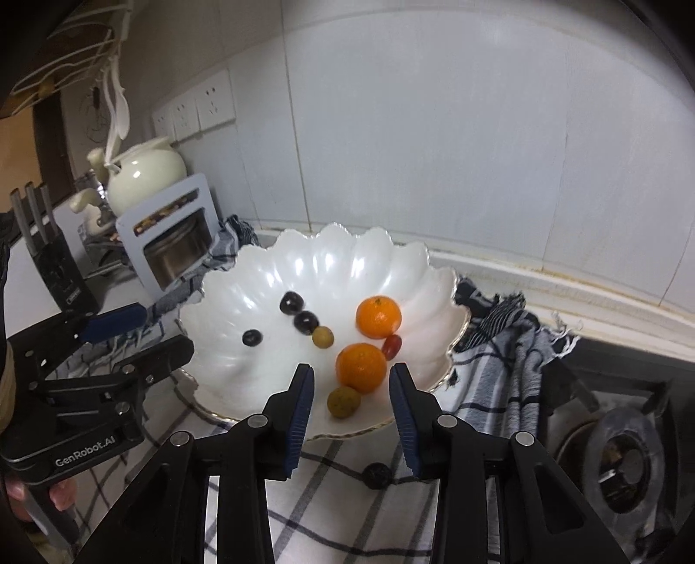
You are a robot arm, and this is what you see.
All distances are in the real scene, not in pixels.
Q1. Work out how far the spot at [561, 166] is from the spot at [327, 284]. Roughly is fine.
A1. 32 centimeters.

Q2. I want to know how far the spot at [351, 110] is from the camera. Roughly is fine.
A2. 26 centimeters.

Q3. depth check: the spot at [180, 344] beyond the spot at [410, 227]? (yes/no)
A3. No.

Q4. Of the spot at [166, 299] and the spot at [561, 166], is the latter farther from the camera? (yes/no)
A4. No.

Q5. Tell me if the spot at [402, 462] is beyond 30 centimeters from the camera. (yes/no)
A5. No.

